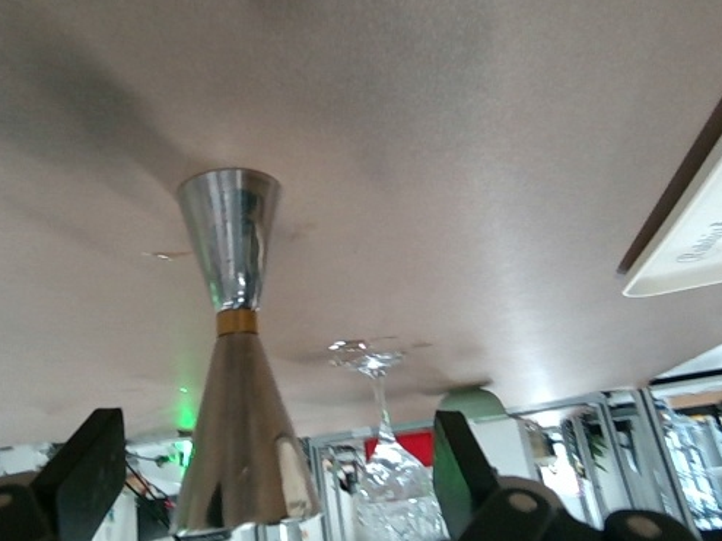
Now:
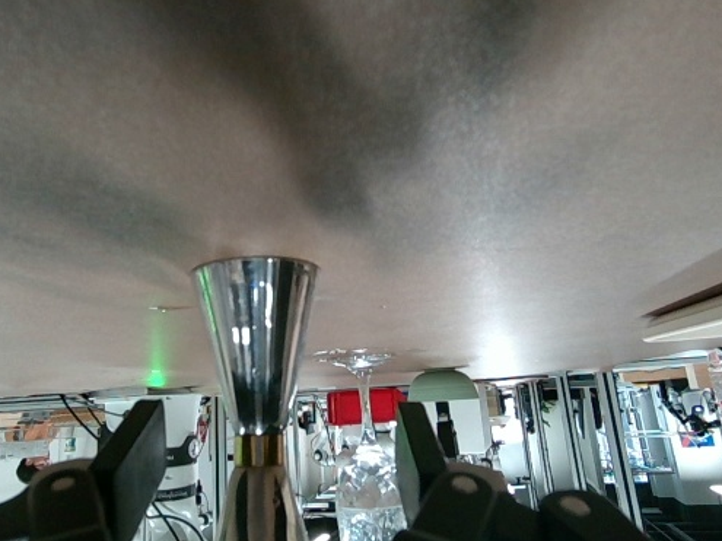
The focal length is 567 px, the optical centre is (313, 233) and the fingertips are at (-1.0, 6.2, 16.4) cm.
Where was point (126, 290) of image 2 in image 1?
[123, 224]
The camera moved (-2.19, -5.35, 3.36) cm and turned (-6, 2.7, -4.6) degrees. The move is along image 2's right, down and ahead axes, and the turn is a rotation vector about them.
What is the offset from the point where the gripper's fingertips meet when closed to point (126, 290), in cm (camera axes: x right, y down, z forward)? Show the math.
Same point in image 1: (123, 224)
Lens distortion: small
Without the rotation = (123, 224) rotated by (6, -2.7, 4.6) degrees = (95, 147)
Shift in y = 147 - 290 = -143 px
Pixels from centre = 147 - 233 = -86 px
Depth = (focal length · move down - pixels from centre · move ahead) / shift = (567 · (-5.35) - (-86) · 3.36) / (-143) = (-3033.45 - (-288.96)) / (-143) = -2744.49 / (-143) = 19.2 cm
Right of the camera = (x - centre x) · depth / focal length = (126 - 313) · 19.2 / 567 = -6.3 cm
Down from the camera = (y - centre y) · depth / focal length = (290 - 233) · 19.2 / 567 = 1.9 cm
Offset = (right, down, depth) - fingertips = (-6.3, 1.9, 19.2) - (-1.0, 6.2, 16.4) = (-5.3, -4.3, 2.8) cm
If I closed now, would that point be between the fingertips? no
